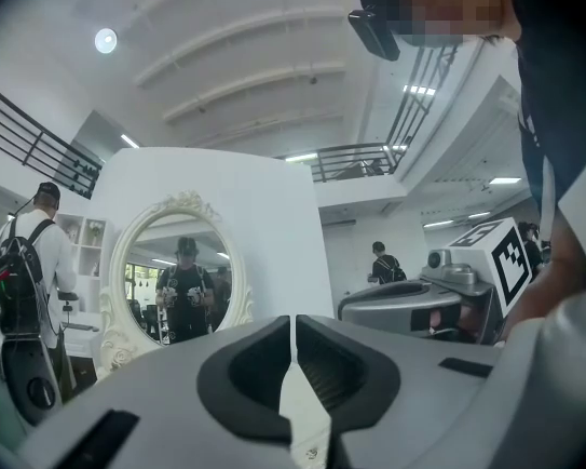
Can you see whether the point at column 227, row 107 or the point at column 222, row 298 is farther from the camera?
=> the point at column 227, row 107
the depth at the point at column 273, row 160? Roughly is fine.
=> 4ft
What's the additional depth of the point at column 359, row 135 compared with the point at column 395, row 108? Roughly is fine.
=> 3ft
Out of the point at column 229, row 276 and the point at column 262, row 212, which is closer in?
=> the point at column 229, row 276
